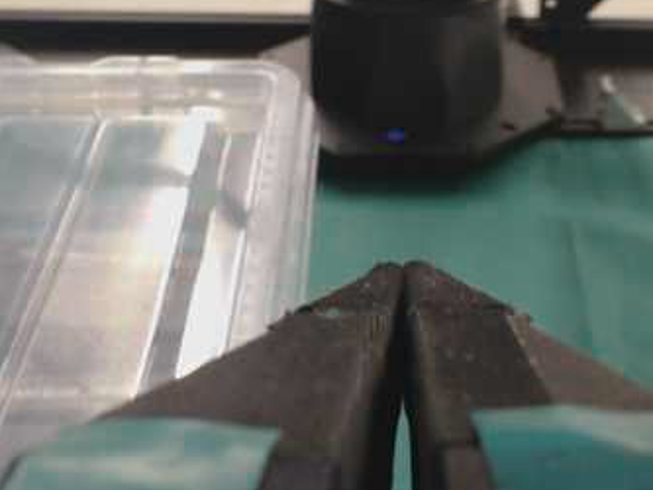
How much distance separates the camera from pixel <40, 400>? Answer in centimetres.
Roughly 42 cm.
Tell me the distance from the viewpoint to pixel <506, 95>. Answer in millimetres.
807 mm or so.
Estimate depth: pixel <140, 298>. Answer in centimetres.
Approximately 47 cm.
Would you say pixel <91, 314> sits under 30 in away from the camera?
Yes
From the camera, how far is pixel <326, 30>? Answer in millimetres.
Around 753 mm.
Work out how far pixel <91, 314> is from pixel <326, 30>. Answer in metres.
Straight line: 0.34 m.
